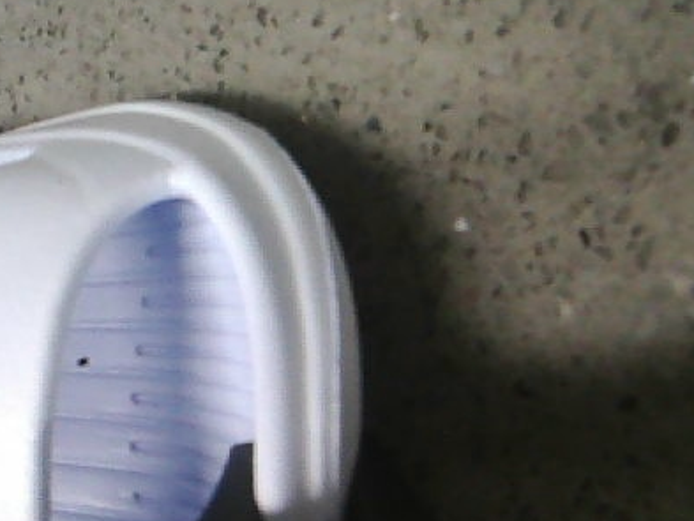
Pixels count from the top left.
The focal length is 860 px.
Not the pixel distance, the real one: how far is the spot at pixel (x=39, y=465) from the spot at pixel (x=523, y=325) in mm? Digits only.
67
Along the viewing direction, how far away is the spot at pixel (x=75, y=41) in mm? Digits only.
179
What depth would a depth sensor at the camera report for the spot at pixel (x=39, y=465) in mm? Digits only.
110
For the log: distance between the spot at pixel (x=578, y=308) and the spot at pixel (x=75, y=41) in mm? Digits only.
120
The spot at pixel (x=147, y=373) and the spot at pixel (x=401, y=294): distance in mm? Digits only.
47
delta depth the spot at pixel (x=147, y=373) vs the spot at pixel (x=578, y=308) in mm? Digits only.
31
60 mm: is the spot at pixel (x=401, y=294) farther than that from the camera?
yes
